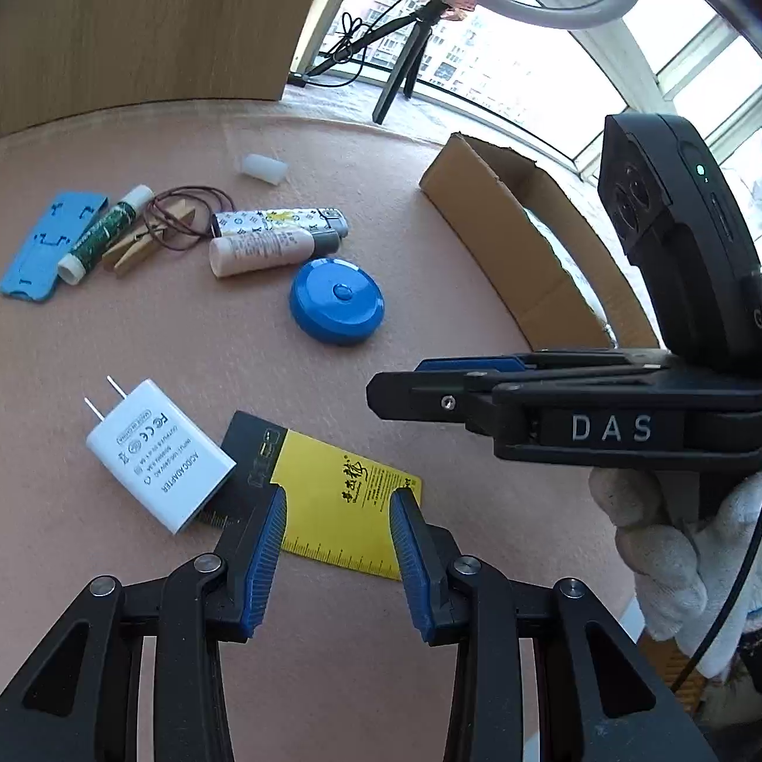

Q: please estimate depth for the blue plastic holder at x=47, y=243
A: approx. 13.3 centimetres
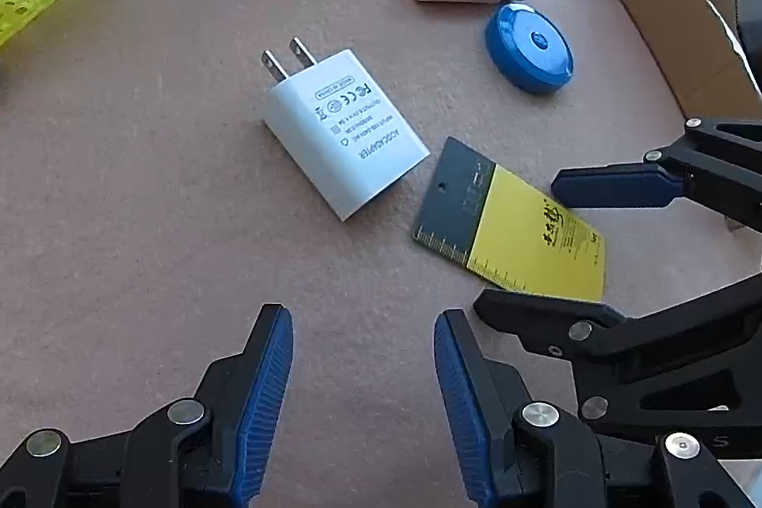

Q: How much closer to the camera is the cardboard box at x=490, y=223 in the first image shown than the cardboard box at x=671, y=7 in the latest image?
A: 4.1 centimetres
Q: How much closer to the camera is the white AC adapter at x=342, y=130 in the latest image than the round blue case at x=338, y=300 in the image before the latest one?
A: 2.4 centimetres
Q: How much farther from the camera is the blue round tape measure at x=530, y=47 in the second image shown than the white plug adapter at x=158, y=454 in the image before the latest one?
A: 10.8 centimetres
